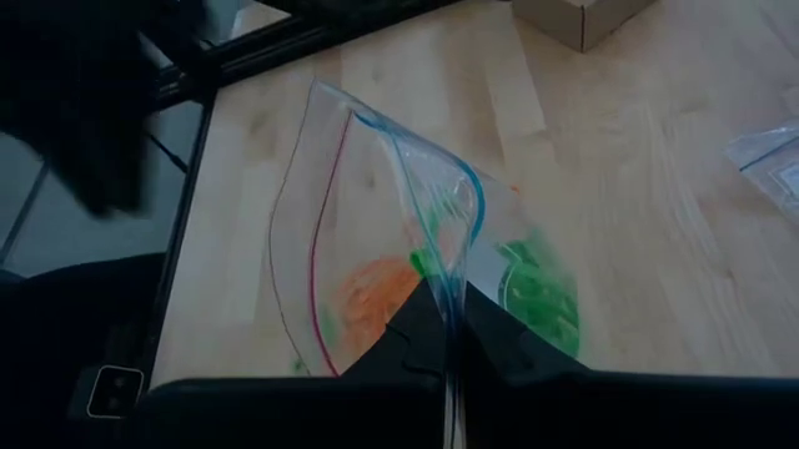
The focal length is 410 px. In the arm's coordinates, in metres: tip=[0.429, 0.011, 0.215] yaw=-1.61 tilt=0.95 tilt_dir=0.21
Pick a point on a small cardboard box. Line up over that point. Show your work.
Small cardboard box: at (578, 20)
Going straight down, the gripper lands at: (516, 404)
Error right in the image: about 0.106 m
Error up in the image: about 0.315 m
Image right, in the arm's axes = (cos(yaw), sin(yaw)) = (cos(-1.61), sin(-1.61)) = (-0.039, -0.999)
Image up, in the arm's axes = (-sin(yaw), cos(yaw)) = (0.999, -0.039)
Move = error right * image right + error up * image up = 0.106 * (-0.039, -0.999) + 0.315 * (0.999, -0.039) = (0.311, -0.118) m
New position = tip + move = (0.429, 0.011) + (0.311, -0.118) = (0.740, -0.107) m
Length of the move = sqrt(0.311^2 + (-0.118)^2) = 0.333 m
Lined up to begin with (within 0.02 m)? 0.333 >= 0.02, so no
